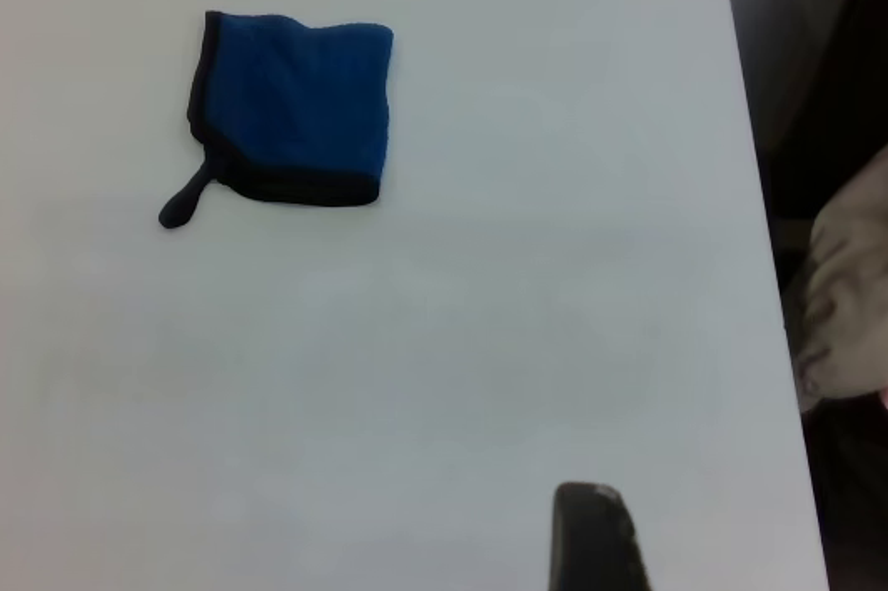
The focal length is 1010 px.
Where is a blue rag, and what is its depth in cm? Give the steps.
Pixel: (289, 102)
Edges: (189, 119), (387, 132)
Apparent span = √((387 − 189)² + (132 − 119)²) = 198 px
Physical span ≈ 10.9 cm
Depth = focal length × physical span / apparent span = 1010 × 10.9 / 198 = 55.6 cm
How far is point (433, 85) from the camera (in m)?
0.578
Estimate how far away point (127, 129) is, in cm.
55.8
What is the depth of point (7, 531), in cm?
45.7
